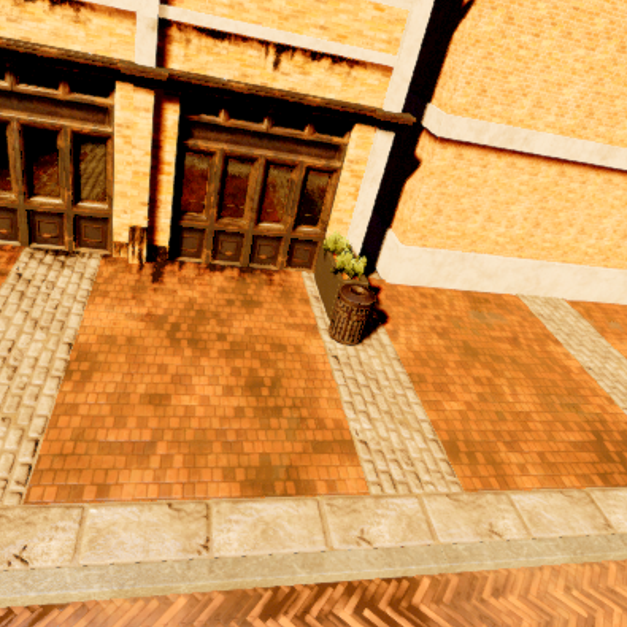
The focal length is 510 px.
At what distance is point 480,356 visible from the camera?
914 centimetres

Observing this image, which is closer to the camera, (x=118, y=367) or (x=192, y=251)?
(x=118, y=367)

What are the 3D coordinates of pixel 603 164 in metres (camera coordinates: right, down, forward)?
(5.75, -2.98, 9.89)

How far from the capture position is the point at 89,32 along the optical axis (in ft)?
23.2

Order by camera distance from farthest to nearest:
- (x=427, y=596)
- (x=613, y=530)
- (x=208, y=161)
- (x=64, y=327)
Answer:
(x=208, y=161)
(x=64, y=327)
(x=613, y=530)
(x=427, y=596)

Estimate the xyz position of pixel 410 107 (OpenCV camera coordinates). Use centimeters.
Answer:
(196, -419, 1001)

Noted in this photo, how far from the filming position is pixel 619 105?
30.6ft

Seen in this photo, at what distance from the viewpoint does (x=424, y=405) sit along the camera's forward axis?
774 centimetres

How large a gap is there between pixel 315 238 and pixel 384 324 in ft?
7.16

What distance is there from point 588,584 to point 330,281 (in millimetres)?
5478

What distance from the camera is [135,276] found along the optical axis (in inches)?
349

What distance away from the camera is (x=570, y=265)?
37.0 ft

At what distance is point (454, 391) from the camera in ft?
26.8

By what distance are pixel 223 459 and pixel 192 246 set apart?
4.73m

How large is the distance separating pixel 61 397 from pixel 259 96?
5.32 metres

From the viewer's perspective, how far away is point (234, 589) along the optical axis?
512cm

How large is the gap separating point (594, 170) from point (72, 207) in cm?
996

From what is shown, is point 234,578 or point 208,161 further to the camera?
point 208,161

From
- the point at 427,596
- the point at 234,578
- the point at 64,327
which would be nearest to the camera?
the point at 234,578

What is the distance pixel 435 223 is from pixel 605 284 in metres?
4.82

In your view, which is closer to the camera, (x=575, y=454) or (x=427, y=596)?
(x=427, y=596)

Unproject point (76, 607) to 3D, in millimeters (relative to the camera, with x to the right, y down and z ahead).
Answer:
(-2112, 2603, 4705)

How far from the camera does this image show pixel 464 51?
835 cm
